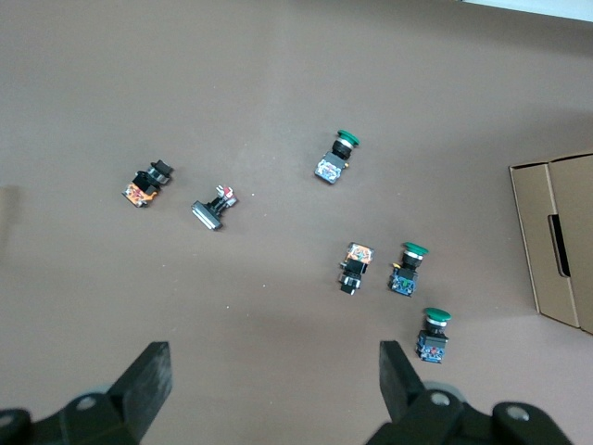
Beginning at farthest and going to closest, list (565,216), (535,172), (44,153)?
(44,153) > (535,172) > (565,216)

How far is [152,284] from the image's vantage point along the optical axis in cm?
57.1

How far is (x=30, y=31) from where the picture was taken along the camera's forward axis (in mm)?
557

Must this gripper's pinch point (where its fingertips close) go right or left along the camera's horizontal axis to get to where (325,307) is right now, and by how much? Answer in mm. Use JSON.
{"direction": "right", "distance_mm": 54}

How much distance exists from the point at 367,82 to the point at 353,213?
207 mm

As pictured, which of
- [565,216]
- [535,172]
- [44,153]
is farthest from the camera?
[44,153]

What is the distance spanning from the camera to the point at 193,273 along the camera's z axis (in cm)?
57.0

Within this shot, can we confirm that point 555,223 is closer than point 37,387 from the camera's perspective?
Yes

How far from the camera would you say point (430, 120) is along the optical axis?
0.56 metres

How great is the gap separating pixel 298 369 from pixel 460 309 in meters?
0.28

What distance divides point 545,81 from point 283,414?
0.68 metres

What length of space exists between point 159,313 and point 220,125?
31.5 cm

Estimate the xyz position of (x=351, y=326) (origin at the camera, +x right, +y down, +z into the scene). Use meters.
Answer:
(0.085, 0.165, 0.573)

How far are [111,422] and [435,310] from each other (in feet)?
1.79

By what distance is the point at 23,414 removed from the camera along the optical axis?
10.1cm

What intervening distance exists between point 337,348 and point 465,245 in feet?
0.86

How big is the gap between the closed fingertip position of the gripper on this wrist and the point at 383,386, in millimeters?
49

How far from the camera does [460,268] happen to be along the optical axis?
57.1 cm

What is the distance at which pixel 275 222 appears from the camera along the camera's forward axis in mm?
568

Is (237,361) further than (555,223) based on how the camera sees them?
Yes

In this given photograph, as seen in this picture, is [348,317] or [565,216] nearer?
[565,216]

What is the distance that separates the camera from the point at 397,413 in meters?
0.12

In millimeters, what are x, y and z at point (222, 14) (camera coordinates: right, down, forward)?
(-119, -329, 558)

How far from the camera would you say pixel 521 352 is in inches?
22.65

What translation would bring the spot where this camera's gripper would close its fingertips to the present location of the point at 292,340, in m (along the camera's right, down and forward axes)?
(0.001, 0.127, 0.410)

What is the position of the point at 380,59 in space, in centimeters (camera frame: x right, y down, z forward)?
(12.8, -25.8, 56.1)

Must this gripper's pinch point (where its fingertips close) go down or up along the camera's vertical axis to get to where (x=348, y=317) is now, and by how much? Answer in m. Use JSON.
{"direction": "down", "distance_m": 0.090}
